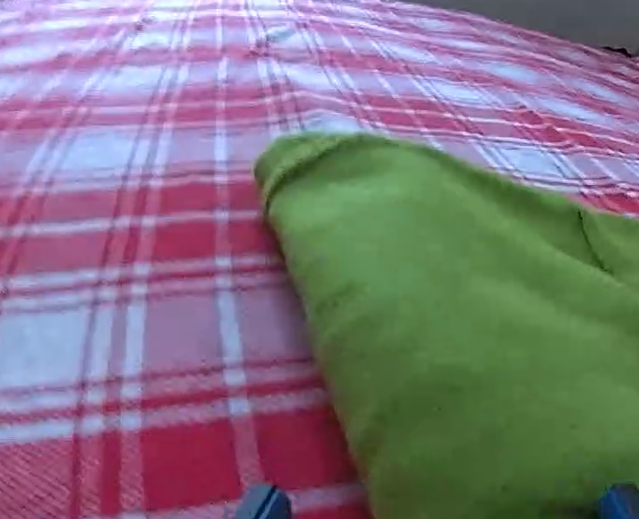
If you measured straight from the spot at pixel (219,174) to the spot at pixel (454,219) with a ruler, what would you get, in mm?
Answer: 163
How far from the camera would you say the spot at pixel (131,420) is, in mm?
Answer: 176
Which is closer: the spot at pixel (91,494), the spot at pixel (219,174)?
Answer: spot at pixel (91,494)
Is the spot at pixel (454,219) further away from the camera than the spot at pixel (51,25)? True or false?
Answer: false
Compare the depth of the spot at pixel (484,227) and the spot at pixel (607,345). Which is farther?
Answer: spot at pixel (484,227)
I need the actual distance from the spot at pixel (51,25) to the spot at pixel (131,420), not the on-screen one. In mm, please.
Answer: 713
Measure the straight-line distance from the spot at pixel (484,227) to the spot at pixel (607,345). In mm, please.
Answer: 73
